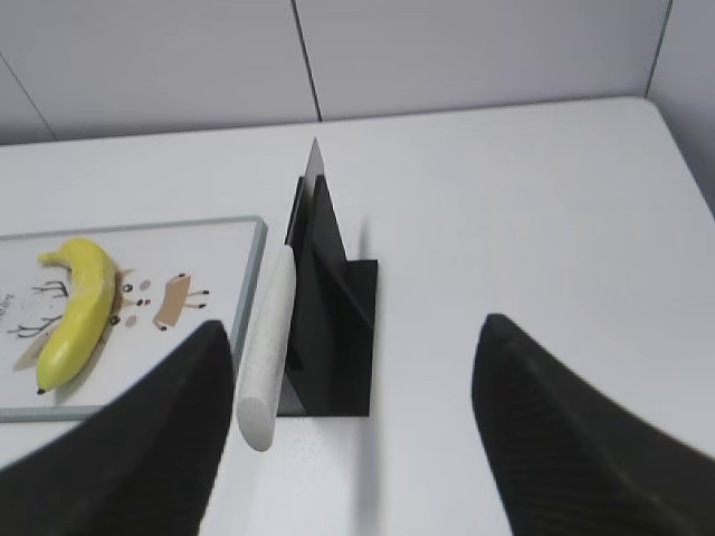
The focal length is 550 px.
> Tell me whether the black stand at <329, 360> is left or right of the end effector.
Left.
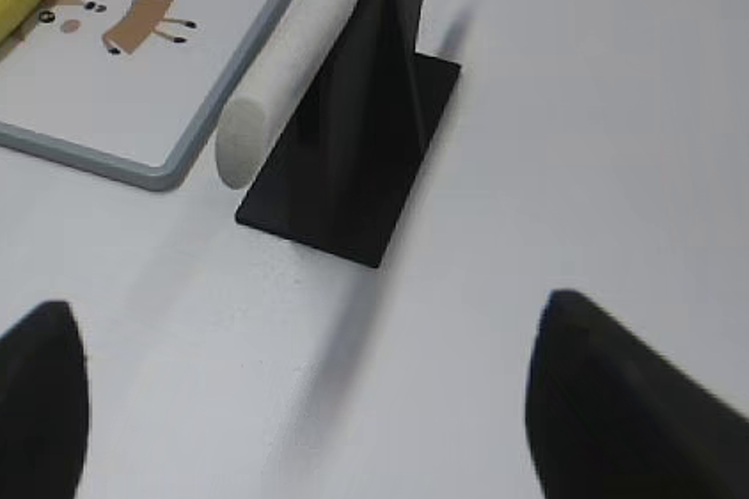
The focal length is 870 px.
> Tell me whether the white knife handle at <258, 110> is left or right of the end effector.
Left.
